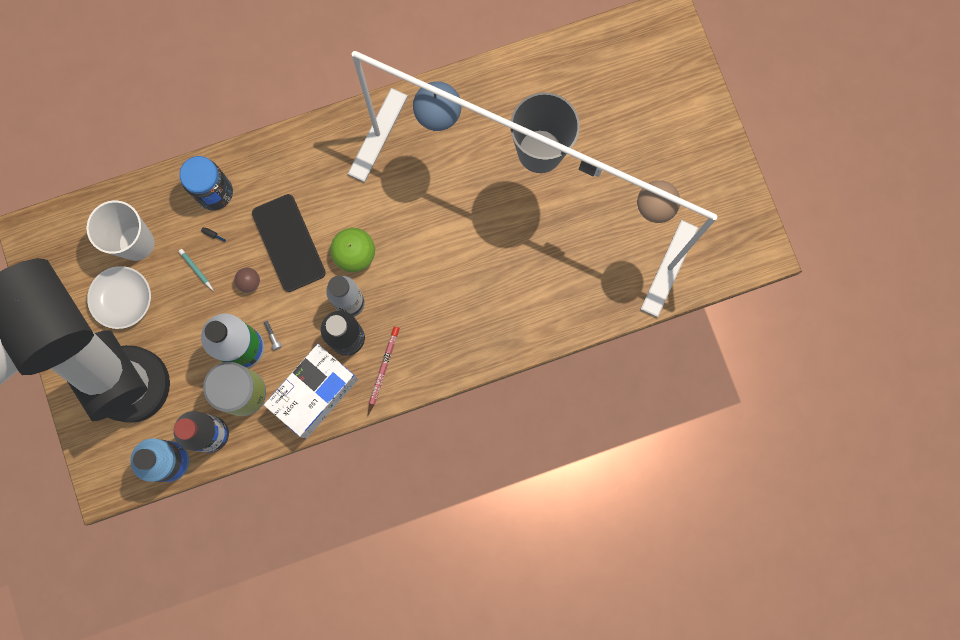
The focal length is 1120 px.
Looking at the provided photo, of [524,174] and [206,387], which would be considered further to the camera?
[524,174]

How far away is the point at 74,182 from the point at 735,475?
1751 millimetres

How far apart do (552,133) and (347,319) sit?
1.333 ft

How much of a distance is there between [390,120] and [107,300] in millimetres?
535

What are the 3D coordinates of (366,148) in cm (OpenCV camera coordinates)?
(-18.3, -27.7, 181.2)

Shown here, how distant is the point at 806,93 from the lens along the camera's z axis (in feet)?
9.170

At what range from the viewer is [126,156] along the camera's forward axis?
9.085 ft

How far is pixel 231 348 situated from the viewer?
1.627 m

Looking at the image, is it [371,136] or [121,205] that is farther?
[371,136]

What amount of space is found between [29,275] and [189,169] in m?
0.506

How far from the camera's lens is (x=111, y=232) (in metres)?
1.764

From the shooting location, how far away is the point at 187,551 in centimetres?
262.7

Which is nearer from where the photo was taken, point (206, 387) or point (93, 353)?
point (93, 353)

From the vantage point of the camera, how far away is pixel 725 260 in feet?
5.899

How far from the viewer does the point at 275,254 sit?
1790 mm

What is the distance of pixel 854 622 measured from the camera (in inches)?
102.54

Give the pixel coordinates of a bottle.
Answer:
[201, 432]

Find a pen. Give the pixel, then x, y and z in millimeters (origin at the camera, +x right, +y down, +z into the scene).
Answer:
(195, 268), at (-452, -82, 1787)

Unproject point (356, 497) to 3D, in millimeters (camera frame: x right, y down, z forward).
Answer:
(-291, 418, 2646)
